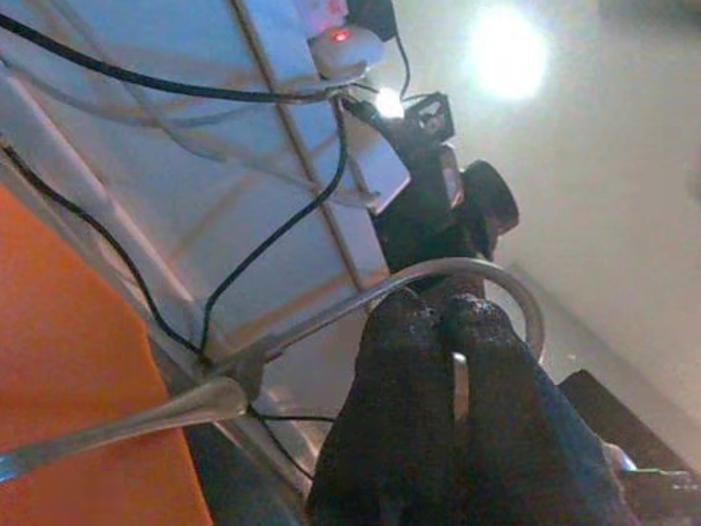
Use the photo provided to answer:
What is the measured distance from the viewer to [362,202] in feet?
1.674

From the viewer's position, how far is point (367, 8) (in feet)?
1.540

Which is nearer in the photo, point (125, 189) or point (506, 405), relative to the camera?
point (506, 405)

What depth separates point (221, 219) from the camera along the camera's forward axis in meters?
0.508

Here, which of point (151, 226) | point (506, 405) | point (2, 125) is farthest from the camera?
point (151, 226)

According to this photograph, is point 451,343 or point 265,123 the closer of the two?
point 451,343

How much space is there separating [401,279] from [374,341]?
15.91 inches

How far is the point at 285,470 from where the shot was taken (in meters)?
0.612

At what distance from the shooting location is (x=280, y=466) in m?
0.608

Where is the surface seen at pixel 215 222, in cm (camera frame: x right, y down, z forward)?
(-12.3, -3.6, 50.8)

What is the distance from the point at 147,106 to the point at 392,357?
40.0 cm

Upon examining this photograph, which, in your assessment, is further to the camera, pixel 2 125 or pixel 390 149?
pixel 390 149

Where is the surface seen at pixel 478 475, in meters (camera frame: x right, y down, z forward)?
(0.015, 0.024, 0.060)

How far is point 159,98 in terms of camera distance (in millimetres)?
416

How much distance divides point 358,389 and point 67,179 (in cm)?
42.0

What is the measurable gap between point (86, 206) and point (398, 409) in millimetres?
438

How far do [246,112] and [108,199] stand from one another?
0.133 meters

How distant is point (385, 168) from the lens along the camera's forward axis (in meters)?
0.497

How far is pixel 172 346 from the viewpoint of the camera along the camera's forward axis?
49.8 cm

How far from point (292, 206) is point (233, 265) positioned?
0.085 meters

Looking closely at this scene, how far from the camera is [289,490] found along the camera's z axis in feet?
1.963

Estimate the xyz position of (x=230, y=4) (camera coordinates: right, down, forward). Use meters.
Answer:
(-0.083, -0.179, 0.386)

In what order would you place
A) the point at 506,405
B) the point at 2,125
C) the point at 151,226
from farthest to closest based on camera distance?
the point at 151,226 > the point at 2,125 > the point at 506,405
